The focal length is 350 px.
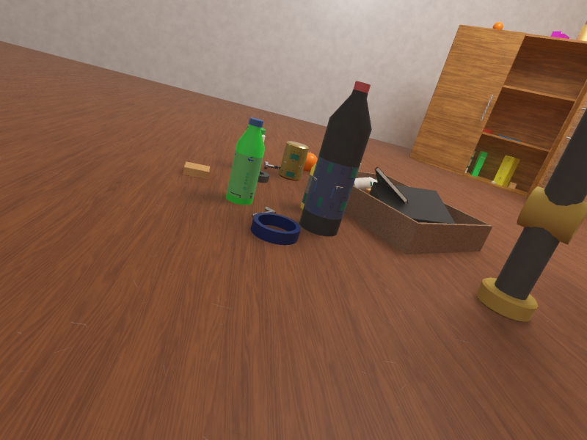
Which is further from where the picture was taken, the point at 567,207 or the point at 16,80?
the point at 16,80

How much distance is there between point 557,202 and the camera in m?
0.561

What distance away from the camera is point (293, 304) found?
0.484 metres

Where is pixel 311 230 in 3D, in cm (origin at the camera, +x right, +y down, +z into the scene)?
(3.8, 2.3, 74.8)

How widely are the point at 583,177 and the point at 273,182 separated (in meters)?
0.706

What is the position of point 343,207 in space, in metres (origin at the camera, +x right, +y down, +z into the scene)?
(0.106, -0.027, 0.742)

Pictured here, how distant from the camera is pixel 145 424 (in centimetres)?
27.8

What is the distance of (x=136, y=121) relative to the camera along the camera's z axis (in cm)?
133.1

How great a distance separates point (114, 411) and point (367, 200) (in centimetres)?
70.7

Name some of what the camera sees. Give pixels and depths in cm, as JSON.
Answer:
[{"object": "box", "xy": [196, 170], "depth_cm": 88.5}, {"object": "bottle", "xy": [246, 164], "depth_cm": 76.1}, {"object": "can", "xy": [293, 160], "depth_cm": 109.1}]

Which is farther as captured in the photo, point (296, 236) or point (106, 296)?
point (296, 236)

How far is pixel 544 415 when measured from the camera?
409 mm

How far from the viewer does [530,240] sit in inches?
23.36

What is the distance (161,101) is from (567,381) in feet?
6.901

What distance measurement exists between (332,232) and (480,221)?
1.472ft

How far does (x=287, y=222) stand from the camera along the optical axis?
718 millimetres

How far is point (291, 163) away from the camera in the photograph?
1095mm

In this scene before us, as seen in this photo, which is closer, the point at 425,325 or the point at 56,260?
the point at 56,260
